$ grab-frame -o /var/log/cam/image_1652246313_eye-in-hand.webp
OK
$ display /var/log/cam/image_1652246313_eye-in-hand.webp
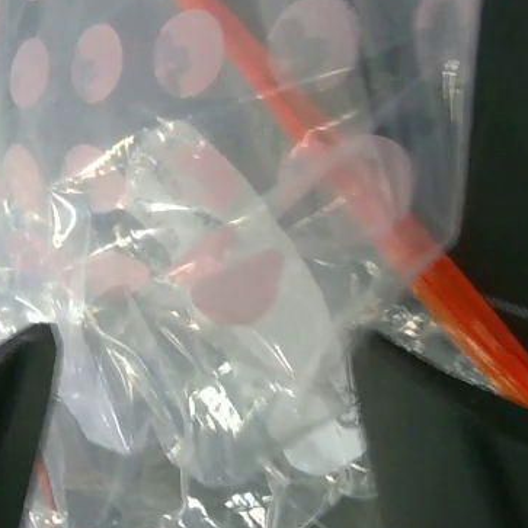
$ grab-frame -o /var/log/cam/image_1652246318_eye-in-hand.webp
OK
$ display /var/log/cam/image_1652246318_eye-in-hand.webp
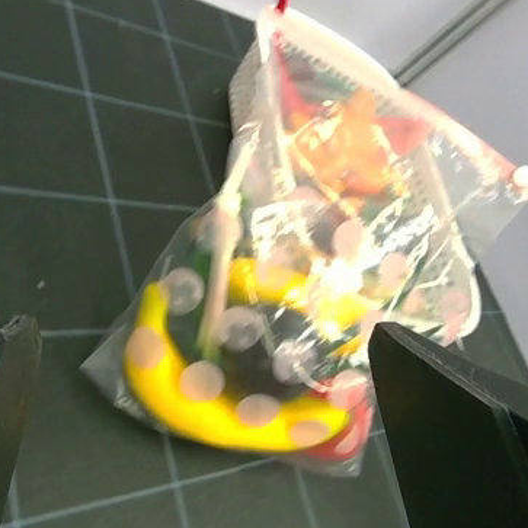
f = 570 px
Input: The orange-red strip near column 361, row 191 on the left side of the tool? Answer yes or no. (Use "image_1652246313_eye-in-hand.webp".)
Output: No
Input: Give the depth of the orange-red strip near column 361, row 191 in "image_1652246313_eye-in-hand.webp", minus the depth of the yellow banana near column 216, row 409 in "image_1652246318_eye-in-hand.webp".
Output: -0.173 m
